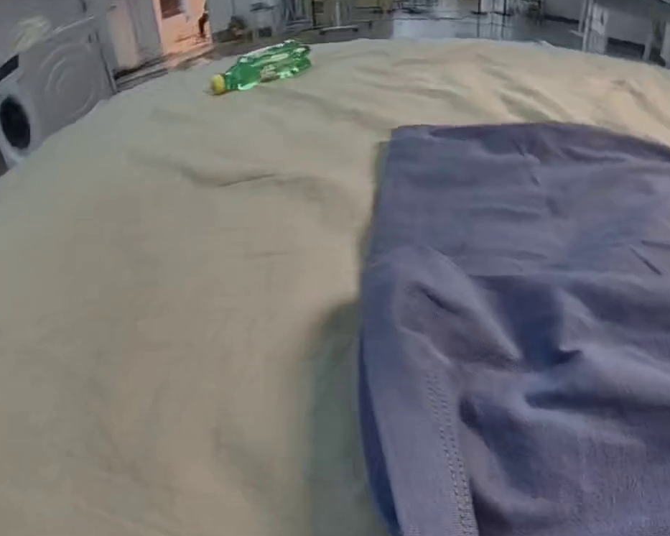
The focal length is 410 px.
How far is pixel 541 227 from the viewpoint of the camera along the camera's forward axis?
0.187m

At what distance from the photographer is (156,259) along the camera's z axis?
0.238 metres

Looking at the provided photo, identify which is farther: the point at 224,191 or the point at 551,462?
the point at 224,191

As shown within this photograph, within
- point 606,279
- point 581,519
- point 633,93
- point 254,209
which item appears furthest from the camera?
point 633,93

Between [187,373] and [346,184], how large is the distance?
15.2 centimetres

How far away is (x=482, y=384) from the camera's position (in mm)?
121

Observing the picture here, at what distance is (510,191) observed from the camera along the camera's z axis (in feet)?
0.704

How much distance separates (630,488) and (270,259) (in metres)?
0.186

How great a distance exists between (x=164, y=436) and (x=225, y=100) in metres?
0.493

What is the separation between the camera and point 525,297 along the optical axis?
0.145m

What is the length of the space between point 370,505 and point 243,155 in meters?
0.295

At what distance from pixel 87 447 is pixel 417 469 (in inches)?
5.45

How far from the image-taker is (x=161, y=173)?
13.87 inches

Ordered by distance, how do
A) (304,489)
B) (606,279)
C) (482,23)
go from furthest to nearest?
(482,23) > (606,279) > (304,489)

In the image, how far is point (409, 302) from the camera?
0.470 feet

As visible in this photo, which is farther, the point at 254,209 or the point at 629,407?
the point at 254,209

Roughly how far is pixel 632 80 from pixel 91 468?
0.788 meters

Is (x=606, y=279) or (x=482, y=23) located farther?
(x=482, y=23)

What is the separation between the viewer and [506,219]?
196 millimetres

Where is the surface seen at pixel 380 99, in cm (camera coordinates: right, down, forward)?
(3.8, -17.8, 41.4)

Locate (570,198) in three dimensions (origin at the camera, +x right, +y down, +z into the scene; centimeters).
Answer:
(12.7, -4.5, 20.3)

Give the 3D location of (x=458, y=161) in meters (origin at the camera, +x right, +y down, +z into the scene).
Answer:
(0.074, -0.070, 0.250)

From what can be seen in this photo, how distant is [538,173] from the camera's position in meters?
0.226
